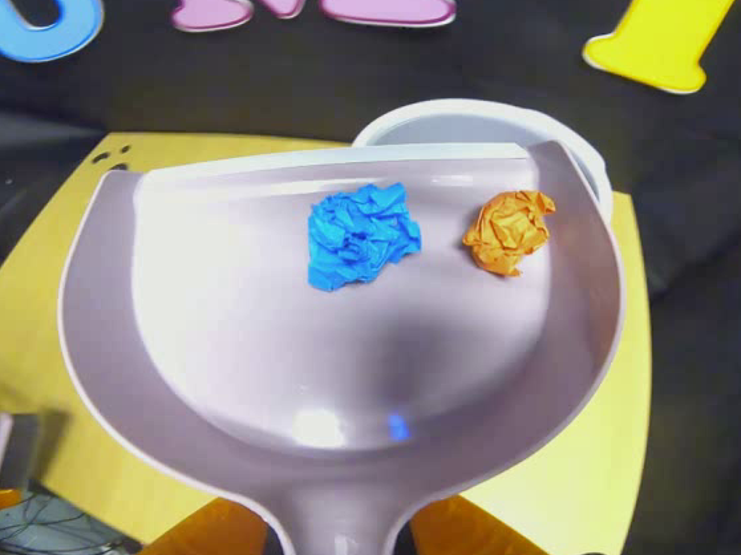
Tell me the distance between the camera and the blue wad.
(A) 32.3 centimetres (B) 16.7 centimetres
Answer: B
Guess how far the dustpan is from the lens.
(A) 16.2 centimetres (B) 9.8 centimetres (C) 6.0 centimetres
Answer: A
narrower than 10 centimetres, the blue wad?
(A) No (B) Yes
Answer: B
